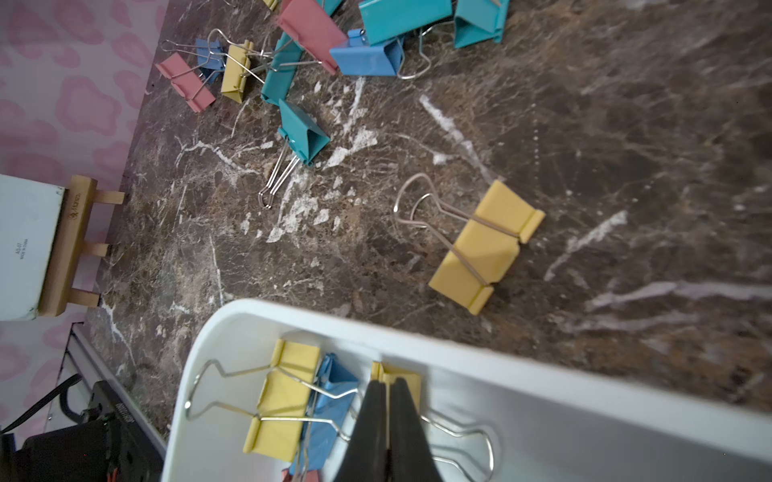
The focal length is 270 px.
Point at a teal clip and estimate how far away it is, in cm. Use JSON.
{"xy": [478, 17], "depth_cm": 13.7}
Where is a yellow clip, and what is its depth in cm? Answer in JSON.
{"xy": [234, 82], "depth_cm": 26.5}
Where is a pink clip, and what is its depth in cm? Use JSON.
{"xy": [175, 69], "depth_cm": 29.0}
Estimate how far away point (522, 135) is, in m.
0.130
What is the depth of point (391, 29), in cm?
16.1
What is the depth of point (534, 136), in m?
0.127
